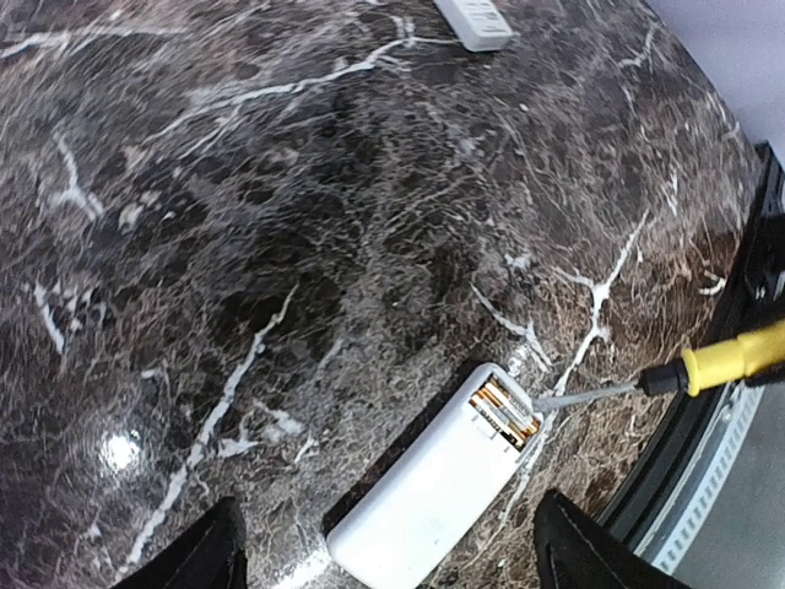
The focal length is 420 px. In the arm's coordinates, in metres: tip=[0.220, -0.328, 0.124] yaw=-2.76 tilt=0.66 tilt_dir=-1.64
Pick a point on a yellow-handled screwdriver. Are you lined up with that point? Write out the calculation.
Yellow-handled screwdriver: at (737, 358)
Going straight down, the gripper lands at: (316, 442)
Offset right in the picture: about 0.137 m
Offset up in the picture: about 0.032 m
Picture right, in the arm's axes = (cos(yaw), sin(yaw)) = (cos(-2.76), sin(-2.76)) = (-0.928, -0.372)
Picture up, in the arm's axes = (-sin(yaw), cos(yaw)) = (0.372, -0.928)
Move = offset right * picture right + offset up * picture up = 0.137 * (-0.928, -0.372) + 0.032 * (0.372, -0.928) = (-0.115, -0.081) m
New position = tip + move = (0.220, -0.328) + (-0.115, -0.081) = (0.105, -0.409) m
Distance to move = sqrt((-0.115)^2 + (-0.081)^2) = 0.141 m
Lined up (within 0.02 m)? 0.141 >= 0.02, so no
